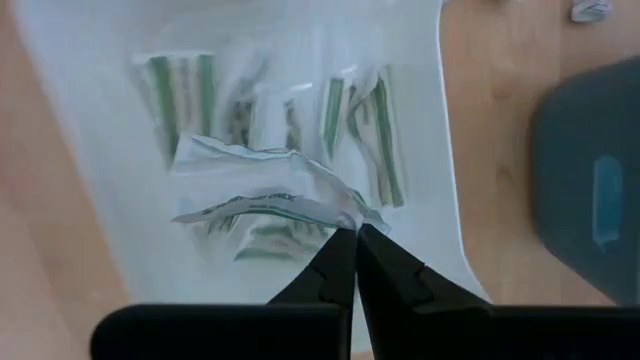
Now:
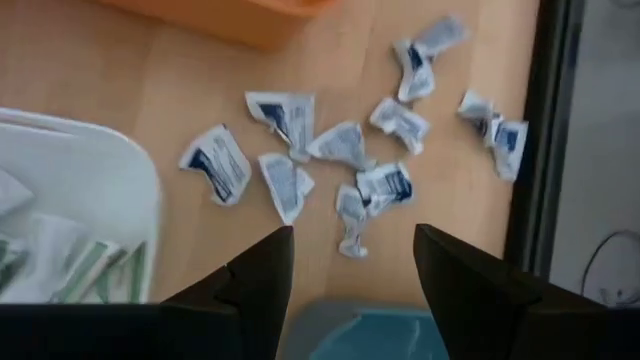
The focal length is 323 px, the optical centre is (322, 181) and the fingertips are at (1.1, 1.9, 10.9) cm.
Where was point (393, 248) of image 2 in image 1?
out of view
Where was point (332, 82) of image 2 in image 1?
out of view
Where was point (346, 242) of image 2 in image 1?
[580, 6]
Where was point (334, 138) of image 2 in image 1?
out of view
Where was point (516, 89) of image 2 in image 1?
out of view
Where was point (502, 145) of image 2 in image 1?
out of view
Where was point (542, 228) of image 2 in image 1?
out of view
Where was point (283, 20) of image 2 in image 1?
out of view
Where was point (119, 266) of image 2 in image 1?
[361, 101]
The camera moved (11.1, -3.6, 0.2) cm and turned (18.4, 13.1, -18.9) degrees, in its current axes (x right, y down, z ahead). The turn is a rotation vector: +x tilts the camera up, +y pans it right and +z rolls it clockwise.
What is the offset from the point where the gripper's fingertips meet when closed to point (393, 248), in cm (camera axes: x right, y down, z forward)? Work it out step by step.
Match in image 1: out of view, so can't triangulate
Depth ≈ 24.2 cm
Right of the camera = (x - centre x) · depth / focal length = (393 - 322) · 24.2 / 323 = 5.3 cm
Down from the camera = (y - centre y) · depth / focal length = (248 - 181) · 24.2 / 323 = 5.0 cm
From the fingertips = (right, down, depth) - fingertips = (5.3, 5.0, 24.2) - (1.1, 1.9, 10.9) = (4.2, 3.1, 13.3) cm
Would closing now pinch that exact spot? no
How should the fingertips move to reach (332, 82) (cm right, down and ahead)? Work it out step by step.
Match in image 1: out of view, so can't triangulate
Depth ≈ 23.2 cm
Right of the camera = (x - centre x) · depth / focal length = (332 - 322) · 23.2 / 323 = 0.7 cm
Down from the camera = (y - centre y) · depth / focal length = (82 - 181) · 23.2 / 323 = -7.1 cm
From the fingertips = (right, down, depth) - fingertips = (0.7, -7.1, 23.2) - (1.1, 1.9, 10.9) = (-0.4, -9.0, 12.3) cm
Would closing now pinch that exact spot? no
